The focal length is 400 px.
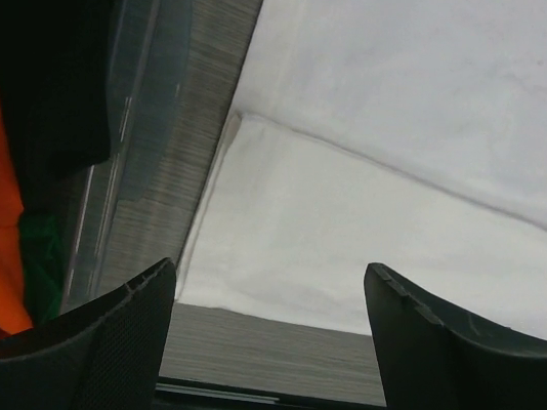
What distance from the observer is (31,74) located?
158 mm

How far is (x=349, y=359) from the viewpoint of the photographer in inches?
13.13

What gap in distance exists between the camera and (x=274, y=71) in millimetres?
254

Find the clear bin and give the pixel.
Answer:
(145, 93)

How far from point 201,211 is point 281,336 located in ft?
0.393

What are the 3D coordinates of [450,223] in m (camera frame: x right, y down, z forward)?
(0.142, 0.015, 0.319)

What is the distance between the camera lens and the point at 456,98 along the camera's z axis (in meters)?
0.289

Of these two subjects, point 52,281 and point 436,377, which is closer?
point 436,377

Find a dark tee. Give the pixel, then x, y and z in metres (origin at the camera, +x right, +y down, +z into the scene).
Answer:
(46,64), at (-0.087, -0.054, 0.156)

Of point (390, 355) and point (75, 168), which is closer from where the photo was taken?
point (390, 355)

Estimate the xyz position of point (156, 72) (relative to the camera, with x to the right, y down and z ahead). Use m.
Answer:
(-0.045, -0.051, 0.158)

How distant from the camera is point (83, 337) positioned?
78mm

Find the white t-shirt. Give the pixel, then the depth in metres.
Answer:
(384, 228), 0.306 metres

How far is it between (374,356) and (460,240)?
12.2 centimetres

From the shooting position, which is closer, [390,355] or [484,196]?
[390,355]

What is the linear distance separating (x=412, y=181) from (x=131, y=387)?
0.827 ft

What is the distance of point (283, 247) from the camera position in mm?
290

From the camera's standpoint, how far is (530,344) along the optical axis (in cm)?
6.8

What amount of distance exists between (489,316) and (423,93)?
0.707 feet

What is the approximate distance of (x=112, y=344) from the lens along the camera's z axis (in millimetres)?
89
